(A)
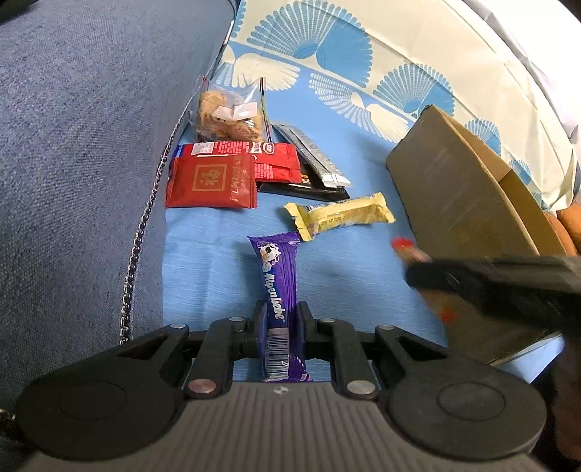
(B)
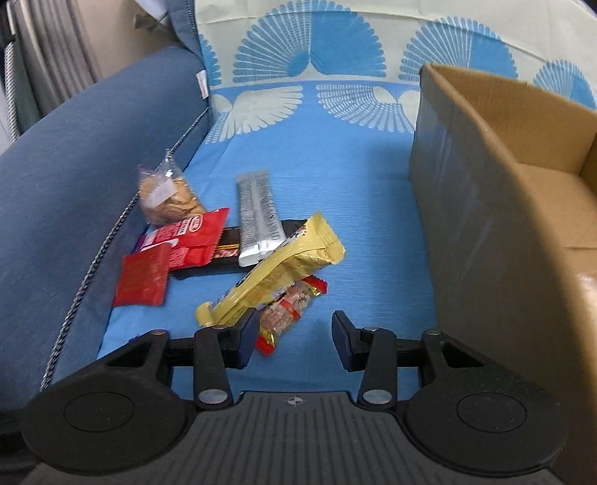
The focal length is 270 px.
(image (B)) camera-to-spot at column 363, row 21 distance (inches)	13.9
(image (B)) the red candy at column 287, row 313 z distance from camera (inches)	7.2
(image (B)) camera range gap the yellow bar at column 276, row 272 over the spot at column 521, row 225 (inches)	3.5
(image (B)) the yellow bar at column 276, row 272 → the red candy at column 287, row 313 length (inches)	1.3
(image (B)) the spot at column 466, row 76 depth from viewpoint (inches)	7.6
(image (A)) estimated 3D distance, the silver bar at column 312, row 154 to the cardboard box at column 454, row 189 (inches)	6.8
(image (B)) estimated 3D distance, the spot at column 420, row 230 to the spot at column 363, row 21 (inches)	15.5
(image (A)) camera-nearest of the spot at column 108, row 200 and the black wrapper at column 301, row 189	spot at column 108, row 200
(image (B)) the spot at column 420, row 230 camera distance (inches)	9.4
